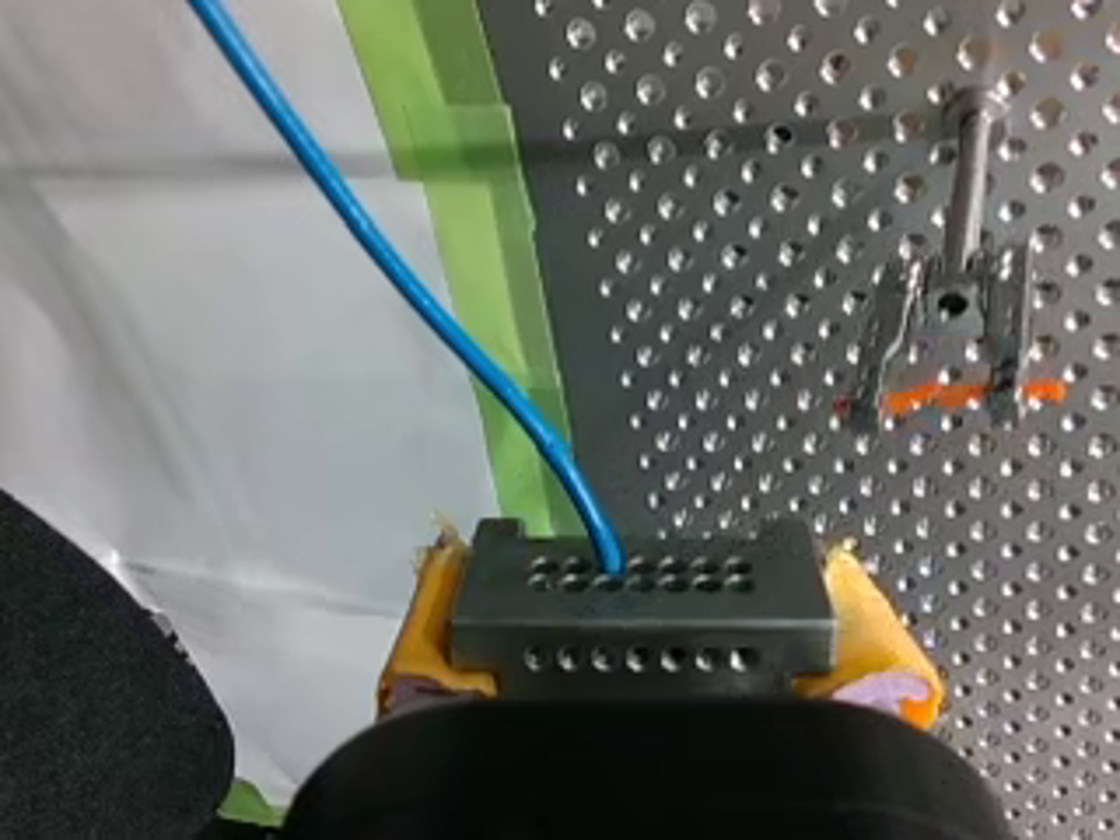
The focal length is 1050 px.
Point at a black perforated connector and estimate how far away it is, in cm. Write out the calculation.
Location: (642, 589)
Opposite edges: (453, 607), (827, 607)
Apparent span = 827 - 453 = 374 px
Real span ≈ 4.0 cm
Distance = focal length * real span / apparent span = 1050 * 4.0 / 374 = 11.2 cm
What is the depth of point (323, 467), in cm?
51.0
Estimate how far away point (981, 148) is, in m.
0.293
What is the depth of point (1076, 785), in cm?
47.3
